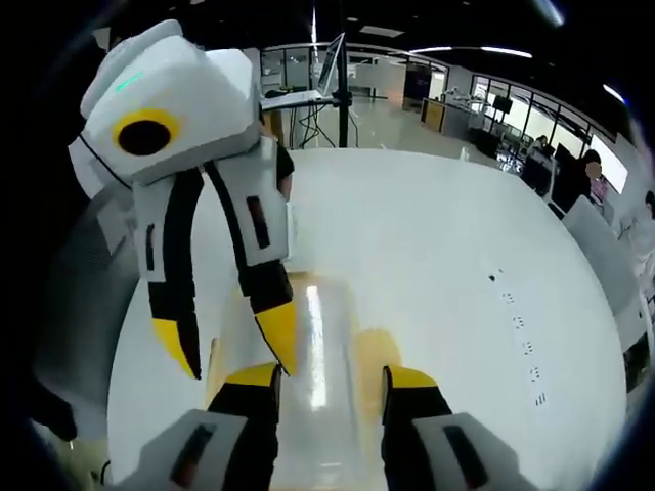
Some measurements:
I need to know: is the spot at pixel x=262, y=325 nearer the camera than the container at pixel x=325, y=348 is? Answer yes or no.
yes

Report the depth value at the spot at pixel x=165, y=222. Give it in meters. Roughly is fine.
approx. 0.09 meters

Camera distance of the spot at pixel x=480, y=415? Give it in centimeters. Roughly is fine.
approx. 15 centimeters

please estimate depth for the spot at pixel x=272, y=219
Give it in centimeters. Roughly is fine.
approx. 10 centimeters

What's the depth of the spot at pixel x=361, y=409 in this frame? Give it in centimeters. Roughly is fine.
approx. 17 centimeters

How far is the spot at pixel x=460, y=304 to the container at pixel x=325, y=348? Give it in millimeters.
approx. 182 millimeters

